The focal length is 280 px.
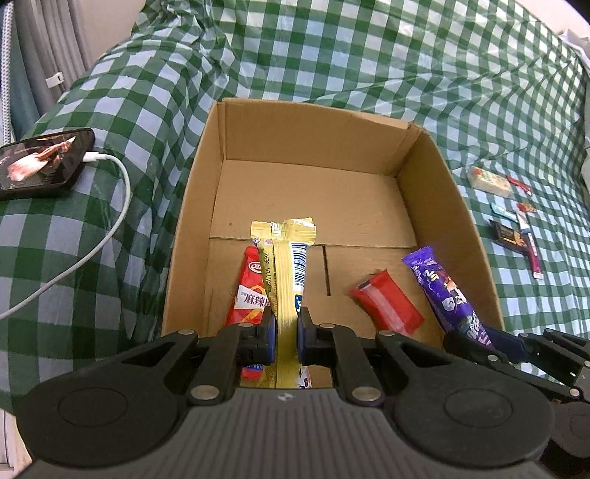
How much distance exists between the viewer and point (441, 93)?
44.4 cm

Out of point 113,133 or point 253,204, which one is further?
point 253,204

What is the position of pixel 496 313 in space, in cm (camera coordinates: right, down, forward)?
(19.4, 6.2, 19.4)

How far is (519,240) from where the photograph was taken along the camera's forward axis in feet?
1.276

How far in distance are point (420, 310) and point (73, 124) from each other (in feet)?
1.476

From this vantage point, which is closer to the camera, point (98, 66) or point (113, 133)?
point (113, 133)

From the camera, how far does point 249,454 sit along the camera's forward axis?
1.58 inches

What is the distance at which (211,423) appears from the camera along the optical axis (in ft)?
0.156

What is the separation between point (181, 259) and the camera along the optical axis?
198 millimetres

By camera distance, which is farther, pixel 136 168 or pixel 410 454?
pixel 136 168

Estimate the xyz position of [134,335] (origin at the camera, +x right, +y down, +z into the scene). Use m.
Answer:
(-0.162, 0.094, 0.247)

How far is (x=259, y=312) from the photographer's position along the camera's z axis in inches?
10.33

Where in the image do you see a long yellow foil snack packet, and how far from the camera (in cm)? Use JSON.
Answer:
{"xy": [282, 273], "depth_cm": 14.6}

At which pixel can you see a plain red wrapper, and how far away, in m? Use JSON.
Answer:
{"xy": [385, 306], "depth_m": 0.278}

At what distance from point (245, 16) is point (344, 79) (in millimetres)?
240

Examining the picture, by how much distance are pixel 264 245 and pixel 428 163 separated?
0.277m

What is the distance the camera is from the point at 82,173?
194mm

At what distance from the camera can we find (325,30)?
41.6 cm

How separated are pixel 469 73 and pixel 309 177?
1.545 ft
